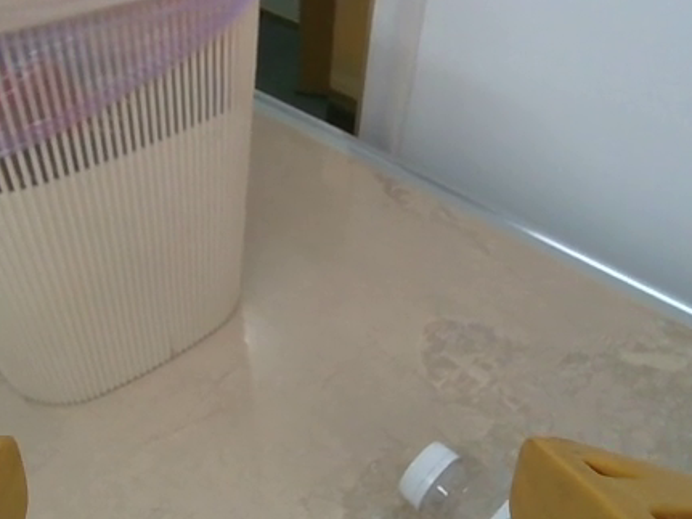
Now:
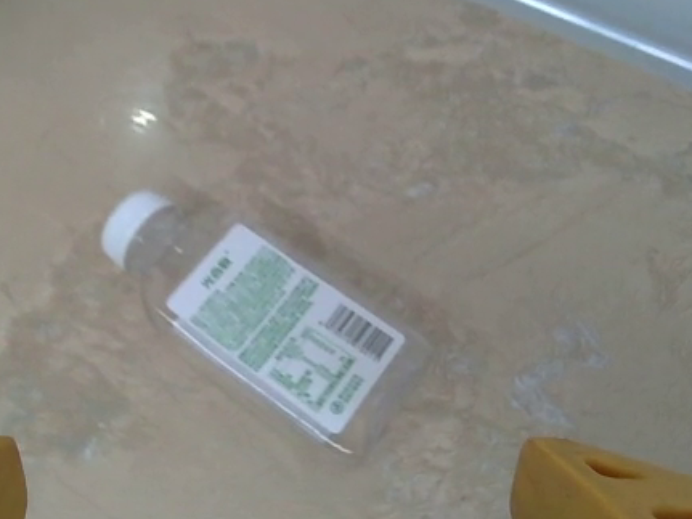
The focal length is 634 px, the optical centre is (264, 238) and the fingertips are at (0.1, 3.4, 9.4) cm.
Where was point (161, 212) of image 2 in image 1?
[454, 464]
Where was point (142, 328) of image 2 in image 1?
out of view
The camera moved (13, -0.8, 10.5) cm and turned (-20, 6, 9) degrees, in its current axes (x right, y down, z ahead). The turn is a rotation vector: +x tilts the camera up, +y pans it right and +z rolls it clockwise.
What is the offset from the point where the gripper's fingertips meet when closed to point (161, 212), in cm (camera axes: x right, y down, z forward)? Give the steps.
In image 1: (454, 464)
Lens distortion: small
Corrected for the turn = (454, 464) rotated by (20, -6, -9) degrees = (389, 207)
Parallax in x = 389 - 161 = 228 px
Pixels from centre = 389 - 264 = 125 px
Depth = (focal length * move right - pixels from centre * move ahead) / parallax = (634 * 13 - 125 * 10.5) / 228 = (8242 - 1312.5) / 228 = 6929.5 / 228 = 30.4 cm
Right of the camera = (x - centre x) * depth / focal length = (161 - 264) * 30.4 / 634 = -4.9 cm
Down from the camera = (y - centre y) * depth / focal length = (212 - 238) * 30.4 / 634 = -1.2 cm
From the fingertips = (right, down, depth) - fingertips = (-4.9, -1.2, 30.4) - (0.1, 3.4, 9.4) = (-5.0, -4.6, 21.0) cm
Between the fingers? no
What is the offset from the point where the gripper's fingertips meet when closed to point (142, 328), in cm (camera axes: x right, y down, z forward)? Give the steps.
In image 1: out of view, so can't triangulate
Depth: about 31.6 cm
Right of the camera = (x - centre x) * depth / focal length = (142 - 264) * 31.6 / 634 = -6.1 cm
Down from the camera = (y - centre y) * depth / focal length = (328 - 238) * 31.6 / 634 = 4.5 cm
From the fingertips = (right, down, depth) - fingertips = (-6.1, 4.5, 31.6) - (0.1, 3.4, 9.4) = (-6.2, 1.1, 22.2) cm
Between the fingers? no
